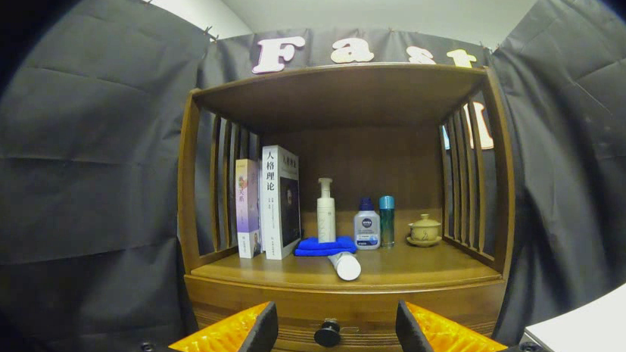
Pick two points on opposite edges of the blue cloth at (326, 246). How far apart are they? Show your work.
Actual size: about 13.1 cm
Edge pixels: (296, 248), (355, 245)
Size in pixels = sqrt((355 - 296)^2 + (248 - 245)^2) = 59 px
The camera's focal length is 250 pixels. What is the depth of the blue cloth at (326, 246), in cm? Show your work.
Depth = focal length * actual size / size in pixels = 250 * 13.1 / 59 = 55.5 cm
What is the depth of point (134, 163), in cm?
70.4
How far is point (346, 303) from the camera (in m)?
0.336
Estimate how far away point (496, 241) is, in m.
0.350
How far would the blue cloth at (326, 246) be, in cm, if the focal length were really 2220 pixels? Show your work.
Depth = focal length * actual size / size in pixels = 2220 * 13.1 / 59 = 492.9 cm
